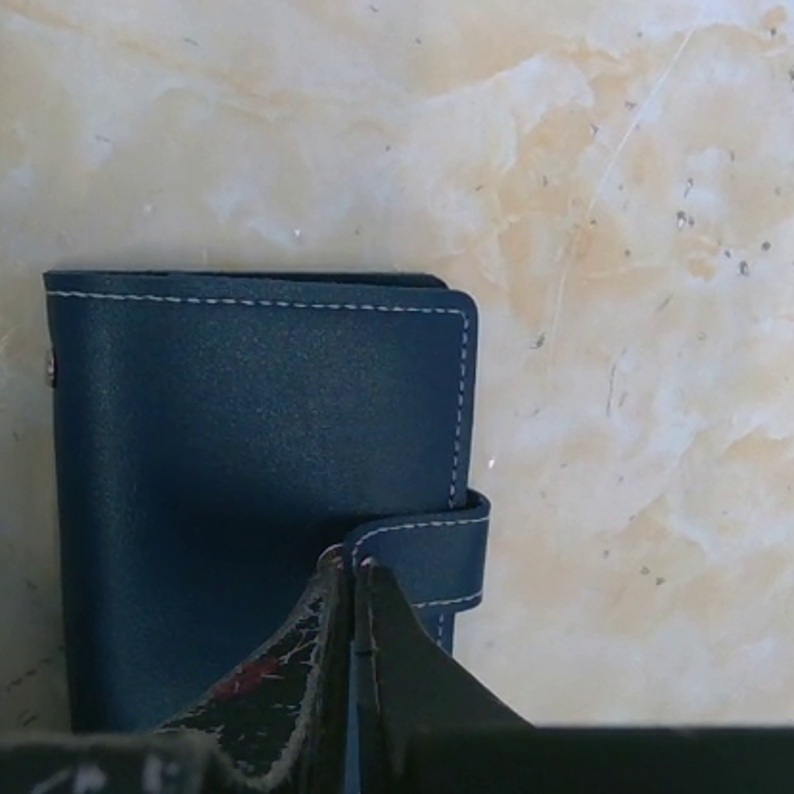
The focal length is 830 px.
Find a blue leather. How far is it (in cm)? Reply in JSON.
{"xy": [263, 411], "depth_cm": 14.7}
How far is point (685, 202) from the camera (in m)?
0.181
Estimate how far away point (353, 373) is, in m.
0.150
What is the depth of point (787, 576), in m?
0.215
